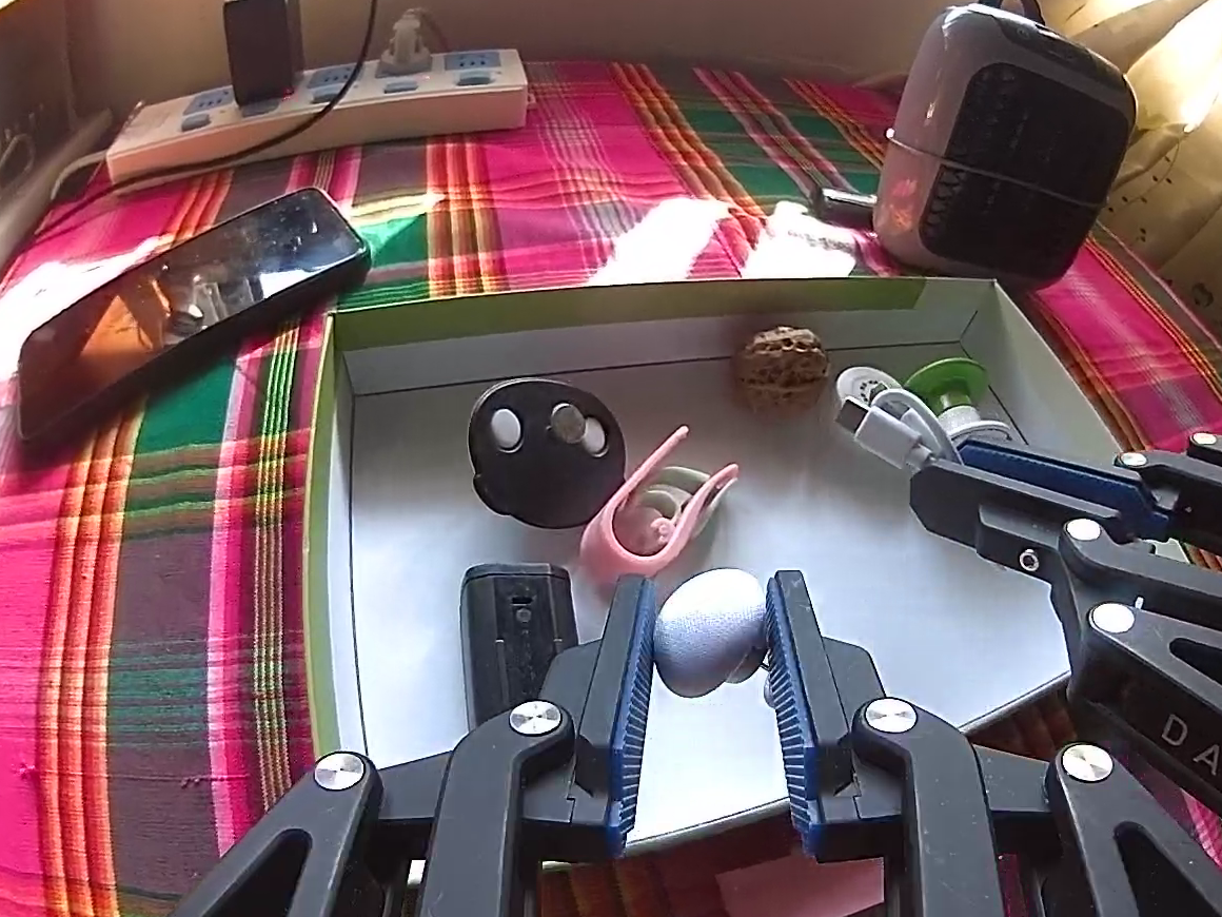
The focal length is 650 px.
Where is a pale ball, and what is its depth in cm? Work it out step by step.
Pixel: (709, 629)
Opposite edges: (701, 573), (718, 688)
Size in the image = √((718 - 701)² + (688 - 573)²) = 116 px
Actual size ≈ 2.1 cm
Depth = focal length × actual size / size in the image = 650 × 2.1 / 116 = 11.8 cm
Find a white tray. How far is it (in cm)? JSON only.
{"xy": [927, 616], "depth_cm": 17.9}
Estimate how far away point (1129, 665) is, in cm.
8.1
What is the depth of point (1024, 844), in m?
0.061
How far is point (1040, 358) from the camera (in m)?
0.223
